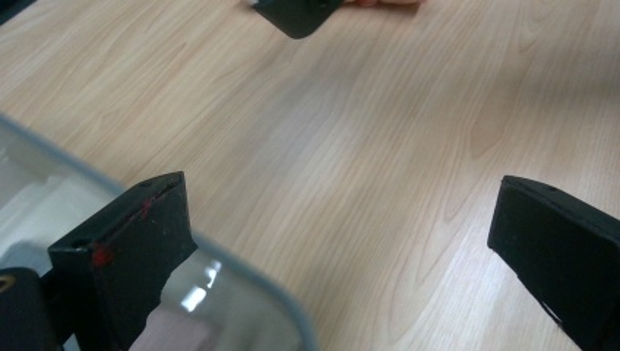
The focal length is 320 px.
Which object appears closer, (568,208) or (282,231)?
(568,208)

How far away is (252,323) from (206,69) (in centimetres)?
22.4

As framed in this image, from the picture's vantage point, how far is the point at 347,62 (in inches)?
11.51

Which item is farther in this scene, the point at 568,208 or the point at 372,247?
the point at 372,247

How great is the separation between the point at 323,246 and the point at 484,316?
0.360 feet

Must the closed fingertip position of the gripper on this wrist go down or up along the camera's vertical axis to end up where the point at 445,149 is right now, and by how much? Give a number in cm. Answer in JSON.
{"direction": "up", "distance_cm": 2.8}

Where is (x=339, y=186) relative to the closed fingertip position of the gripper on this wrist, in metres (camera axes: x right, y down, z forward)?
(0.013, 0.000, 0.125)

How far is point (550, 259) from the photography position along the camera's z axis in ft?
0.230

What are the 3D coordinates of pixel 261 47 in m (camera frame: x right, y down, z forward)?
(-0.047, -0.123, 0.305)

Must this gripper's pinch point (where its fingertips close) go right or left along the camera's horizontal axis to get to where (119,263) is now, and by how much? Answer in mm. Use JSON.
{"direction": "left", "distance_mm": 47}

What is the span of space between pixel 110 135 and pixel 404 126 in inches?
9.69

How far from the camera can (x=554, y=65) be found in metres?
0.282

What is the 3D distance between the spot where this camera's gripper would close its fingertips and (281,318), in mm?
123

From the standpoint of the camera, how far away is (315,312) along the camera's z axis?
0.662 feet

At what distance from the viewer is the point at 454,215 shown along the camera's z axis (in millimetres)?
226

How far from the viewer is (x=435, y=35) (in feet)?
0.993

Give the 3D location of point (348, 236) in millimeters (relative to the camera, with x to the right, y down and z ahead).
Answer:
(27, 42, 222)

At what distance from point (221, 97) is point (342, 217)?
15.1 centimetres

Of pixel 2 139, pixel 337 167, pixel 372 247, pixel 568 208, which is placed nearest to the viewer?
pixel 568 208

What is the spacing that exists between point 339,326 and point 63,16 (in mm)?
411

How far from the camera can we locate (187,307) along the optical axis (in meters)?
0.203

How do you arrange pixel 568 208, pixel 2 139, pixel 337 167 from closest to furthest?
1. pixel 568 208
2. pixel 337 167
3. pixel 2 139

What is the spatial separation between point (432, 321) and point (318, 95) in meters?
0.192

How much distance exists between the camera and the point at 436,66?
28.6cm

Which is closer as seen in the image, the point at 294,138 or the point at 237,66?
the point at 294,138

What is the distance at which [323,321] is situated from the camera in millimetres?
199

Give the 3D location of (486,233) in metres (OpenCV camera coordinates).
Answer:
(0.122, 0.040, 0.220)
